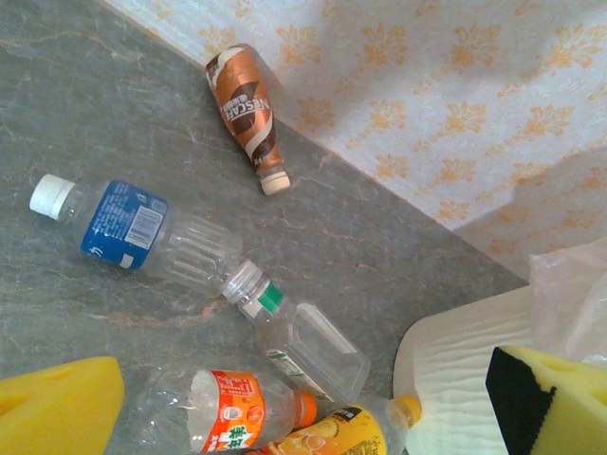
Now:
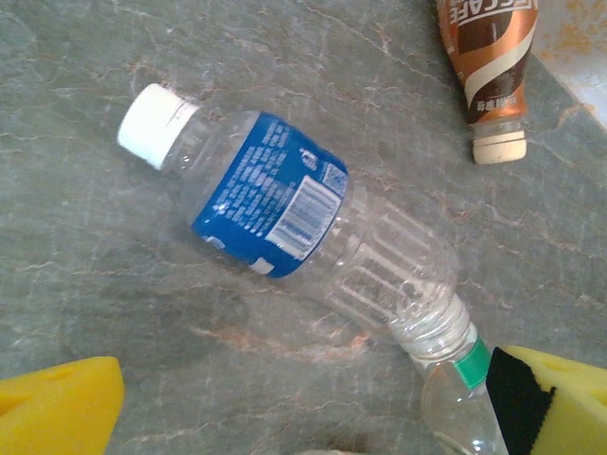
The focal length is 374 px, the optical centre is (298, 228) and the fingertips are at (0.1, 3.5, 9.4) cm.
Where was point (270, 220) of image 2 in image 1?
[125, 230]
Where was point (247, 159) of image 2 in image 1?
[106, 201]
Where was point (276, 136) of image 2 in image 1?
[121, 189]
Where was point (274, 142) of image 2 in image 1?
[120, 191]
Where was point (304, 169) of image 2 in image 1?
[139, 202]
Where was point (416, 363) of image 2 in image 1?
[246, 315]
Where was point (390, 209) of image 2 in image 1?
[195, 218]
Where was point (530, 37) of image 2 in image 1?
[270, 121]
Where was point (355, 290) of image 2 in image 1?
[182, 262]
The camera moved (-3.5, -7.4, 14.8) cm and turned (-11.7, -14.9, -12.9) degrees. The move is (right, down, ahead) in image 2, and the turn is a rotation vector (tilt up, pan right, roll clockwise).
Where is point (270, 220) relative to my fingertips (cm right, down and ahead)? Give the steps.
Match in image 1: (125, 230)
Lens distortion: small
Without the rotation = (125, 230) rotated by (11.7, 14.9, 12.9) degrees = (241, 129)
Parallax in y = 129 - 220 = -91 px
Pixels from centre = 129 - 228 = -99 px
Depth = (focal length × move down - pixels from centre × move ahead) / parallax = (374 × (-7.4) - (-99) × 14.8) / (-91) = (-2767.6 - (-1465.2)) / (-91) = -1302.4 / (-91) = 14.3 cm
Right of the camera = (x - centre x) × depth / focal length = (270 - 298) × 14.3 / 374 = -1.1 cm
Down from the camera = (y - centre y) × depth / focal length = (220 - 228) × 14.3 / 374 = -0.3 cm
From the fingertips = (right, down, depth) - fingertips = (-1.1, -0.3, 14.3) - (0.1, 3.5, 9.4) = (-1.2, -3.8, 4.9) cm
Would closing now pinch that exact spot? no
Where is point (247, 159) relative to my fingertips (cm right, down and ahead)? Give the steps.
Match in image 1: (106, 201)
Lens distortion: small
Without the rotation = (106, 201) rotated by (11.7, 14.9, 12.9) degrees = (229, 98)
Parallax in y = 98 - 159 = -61 px
Pixels from centre = 98 - 228 = -130 px
Depth = (focal length × move down - pixels from centre × move ahead) / parallax = (374 × (-7.4) - (-130) × 14.8) / (-61) = (-2767.6 - (-1924)) / (-61) = -843.6 / (-61) = 13.8 cm
Right of the camera = (x - centre x) × depth / focal length = (247 - 298) × 13.8 / 374 = -1.9 cm
Down from the camera = (y - centre y) × depth / focal length = (159 - 228) × 13.8 / 374 = -2.5 cm
From the fingertips = (right, down, depth) - fingertips = (-1.9, -2.5, 13.8) - (0.1, 3.5, 9.4) = (-2.0, -6.0, 4.4) cm
Would closing now pinch that exact spot? no
